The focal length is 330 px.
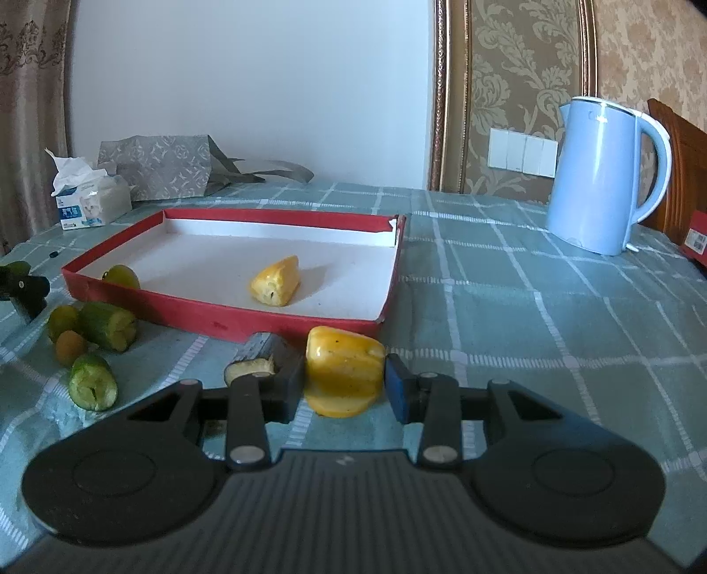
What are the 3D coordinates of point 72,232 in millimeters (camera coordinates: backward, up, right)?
(-447, 89, -497)

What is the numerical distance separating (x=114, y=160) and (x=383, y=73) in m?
0.64

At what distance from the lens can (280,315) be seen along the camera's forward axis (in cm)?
19.5

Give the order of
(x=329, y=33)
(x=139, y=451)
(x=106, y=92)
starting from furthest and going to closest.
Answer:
(x=106, y=92), (x=329, y=33), (x=139, y=451)

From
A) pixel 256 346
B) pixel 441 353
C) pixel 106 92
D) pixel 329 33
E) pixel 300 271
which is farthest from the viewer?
pixel 106 92

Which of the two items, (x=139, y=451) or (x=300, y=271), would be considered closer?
(x=139, y=451)

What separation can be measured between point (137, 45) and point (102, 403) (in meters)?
1.09

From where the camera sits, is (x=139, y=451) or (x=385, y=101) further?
(x=385, y=101)

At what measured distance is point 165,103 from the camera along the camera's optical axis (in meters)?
0.77

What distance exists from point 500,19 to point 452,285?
0.66 meters

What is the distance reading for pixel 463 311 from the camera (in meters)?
0.26

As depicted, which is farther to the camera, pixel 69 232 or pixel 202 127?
pixel 202 127

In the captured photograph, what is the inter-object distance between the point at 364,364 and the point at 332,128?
0.75 meters

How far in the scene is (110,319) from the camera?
0.624ft

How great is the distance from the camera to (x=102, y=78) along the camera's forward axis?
2.405 feet

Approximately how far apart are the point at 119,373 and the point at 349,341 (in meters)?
0.17

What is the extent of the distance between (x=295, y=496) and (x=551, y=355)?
0.23 m

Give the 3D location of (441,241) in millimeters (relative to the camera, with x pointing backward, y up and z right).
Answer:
(-391, 48, 120)

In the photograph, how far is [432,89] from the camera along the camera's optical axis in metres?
0.60

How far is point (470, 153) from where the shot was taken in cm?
65.5

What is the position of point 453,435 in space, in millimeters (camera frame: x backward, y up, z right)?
(-64, -34, 24)

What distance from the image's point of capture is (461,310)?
0.856 feet

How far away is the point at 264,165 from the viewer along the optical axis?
25.25 inches
